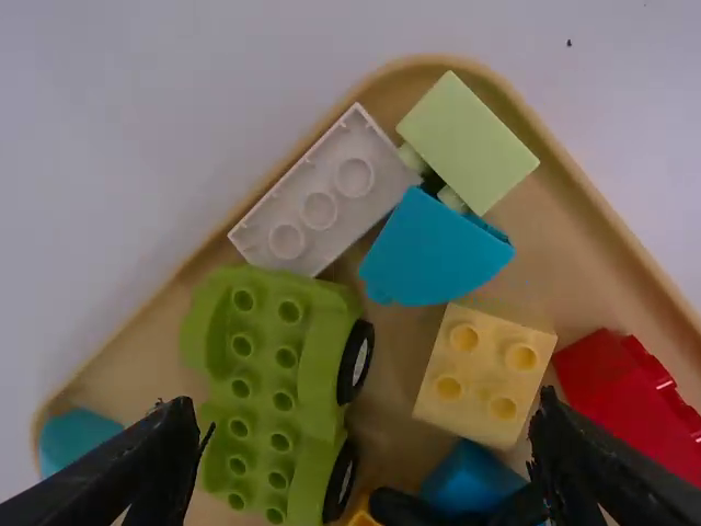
[request] Tell me the actual length of the pale green block near (463, 141). In cm, please. Round it.
[reply] Approx. 3 centimeters.
[request] Please check if the pale green block near (463, 141)'s width goes beyond 3 centimeters. True or false?
[reply] False.
[request] To grasp the blue curved block near (432, 254), what opening width is needed, in cm? Round it.
[reply] Approx. 3 centimeters.
[request] Which is at less depth: the pale green block near (463, 141) or the white block near (352, 178)?
[reply] The pale green block.
[request] Depth estimate for the red block near (617, 384), please. In cm, please. Round it.
[reply] Approx. 11 centimeters.
